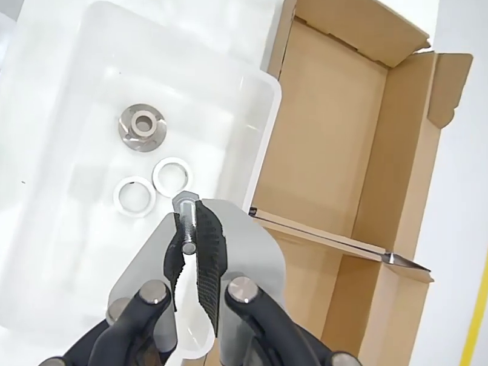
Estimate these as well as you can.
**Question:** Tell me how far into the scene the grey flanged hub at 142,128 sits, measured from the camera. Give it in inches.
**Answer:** 13.5 in

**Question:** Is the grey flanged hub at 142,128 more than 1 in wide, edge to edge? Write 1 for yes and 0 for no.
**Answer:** 1

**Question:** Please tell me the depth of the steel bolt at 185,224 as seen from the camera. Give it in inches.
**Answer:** 4.9 in

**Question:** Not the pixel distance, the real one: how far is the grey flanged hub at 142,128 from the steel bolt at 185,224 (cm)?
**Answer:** 25.4 cm

